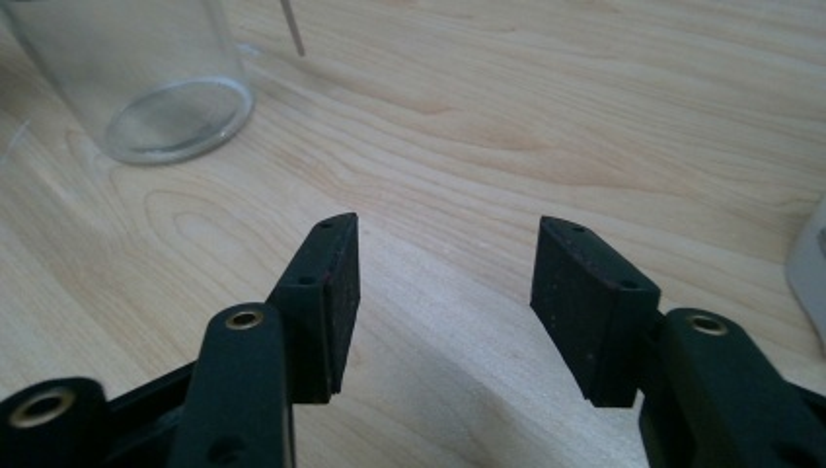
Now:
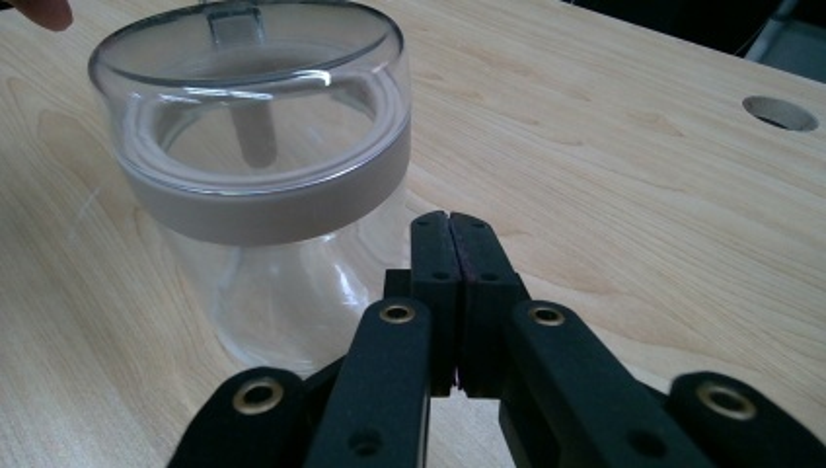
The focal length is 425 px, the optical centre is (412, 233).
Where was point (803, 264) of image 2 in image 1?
[731, 105]
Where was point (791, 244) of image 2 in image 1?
[721, 90]
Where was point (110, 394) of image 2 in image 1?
[48, 282]
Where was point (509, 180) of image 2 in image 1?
[441, 67]
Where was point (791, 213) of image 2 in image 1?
[723, 65]
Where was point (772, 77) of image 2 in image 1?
out of view
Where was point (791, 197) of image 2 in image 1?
[724, 52]
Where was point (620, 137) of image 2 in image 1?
[555, 20]
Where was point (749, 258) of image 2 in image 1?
[678, 106]
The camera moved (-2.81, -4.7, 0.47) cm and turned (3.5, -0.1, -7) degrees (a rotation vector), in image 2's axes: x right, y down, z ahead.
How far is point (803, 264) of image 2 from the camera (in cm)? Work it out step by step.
In image 1: (731, 105)
Lens distortion: small
Corrected for the turn = (731, 105) rotated by (-3.5, 0.1, 7) degrees = (739, 172)
Disparity in y = 172 - 264 = -92 px
Pixels from centre = 172 - 233 = -61 px
Depth = (focal length * move down - pixels from centre * move ahead) / disparity = (425 * (-4.7) - (-61) * 0.47) / (-92) = (-1997.5 - (-28.67)) / (-92) = -1968.83 / (-92) = 21.4 cm
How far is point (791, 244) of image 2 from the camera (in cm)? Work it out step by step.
In image 1: (721, 90)
Lens distortion: small
Corrected for the turn = (721, 90) rotated by (-3.5, 0.1, 7) degrees = (731, 156)
Disparity in y = 156 - 244 = -88 px
Pixels from centre = 156 - 233 = -77 px
Depth = (focal length * move down - pixels from centre * move ahead) / disparity = (425 * (-4.7) - (-77) * 0.47) / (-88) = (-1997.5 - (-36.19)) / (-88) = -1961.31 / (-88) = 22.3 cm
